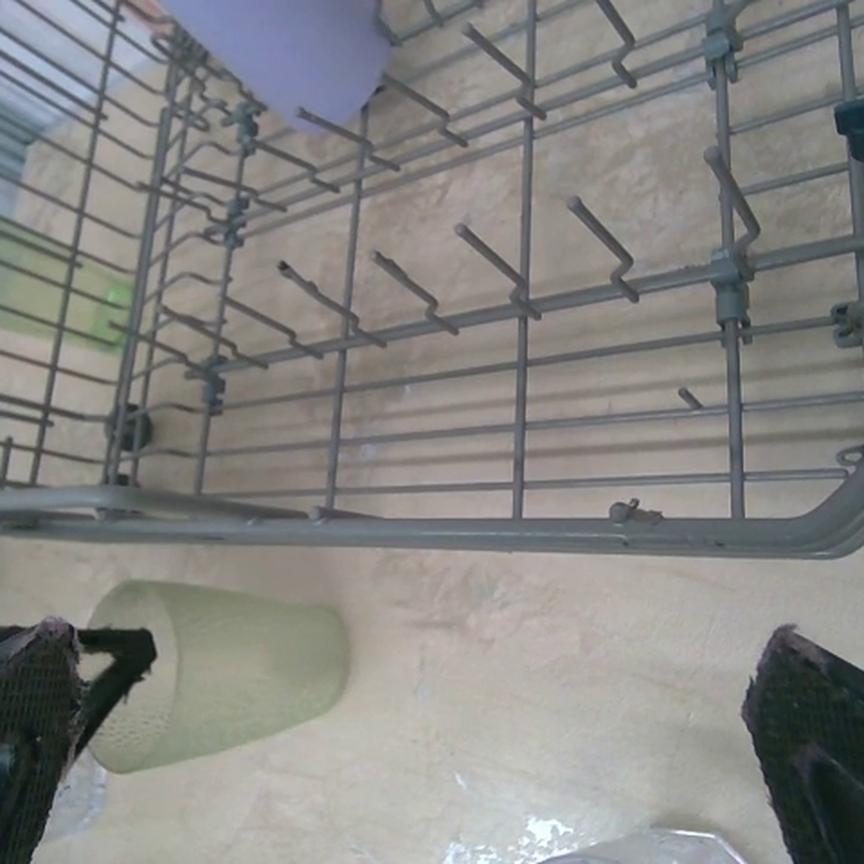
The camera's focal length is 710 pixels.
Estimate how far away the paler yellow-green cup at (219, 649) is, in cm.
30.2
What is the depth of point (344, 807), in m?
0.359
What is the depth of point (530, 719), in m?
0.313
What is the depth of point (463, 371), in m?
0.373
